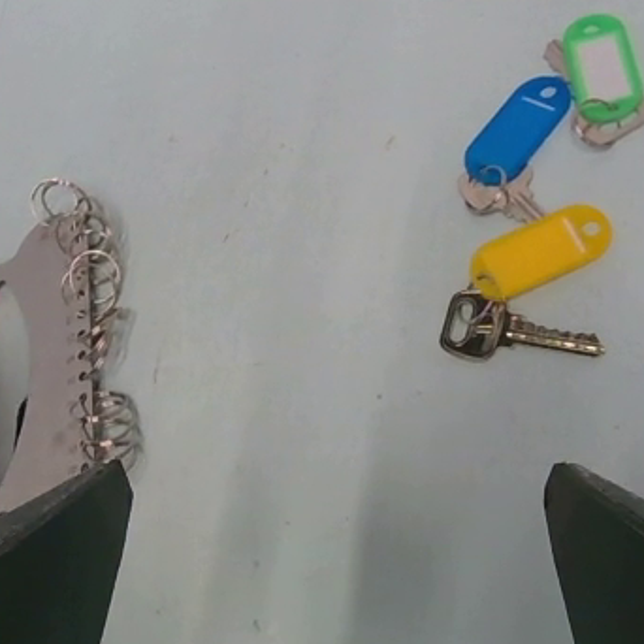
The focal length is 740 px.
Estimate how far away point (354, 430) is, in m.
0.257
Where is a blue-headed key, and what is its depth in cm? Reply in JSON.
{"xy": [531, 112], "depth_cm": 26.7}
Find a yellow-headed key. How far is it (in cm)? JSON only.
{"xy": [524, 260], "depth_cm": 24.8}
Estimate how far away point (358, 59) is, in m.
0.311
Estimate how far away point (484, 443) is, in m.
0.239
